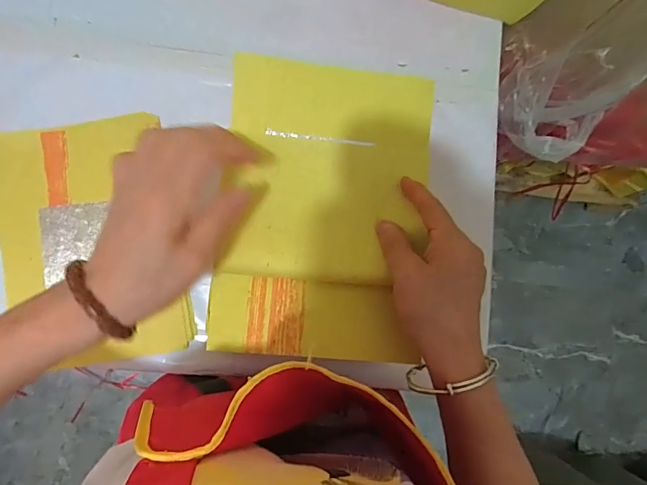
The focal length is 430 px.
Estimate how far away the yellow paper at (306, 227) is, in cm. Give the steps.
Edge pixels: (338, 66), (314, 357)
Real size ≈ 22.0 cm
Size in the image = √((338 - 314)² + (357 - 66)²) = 292 px
Distance = focal length × real size / size in the image = 430 × 22.0 / 292 = 32.4 cm
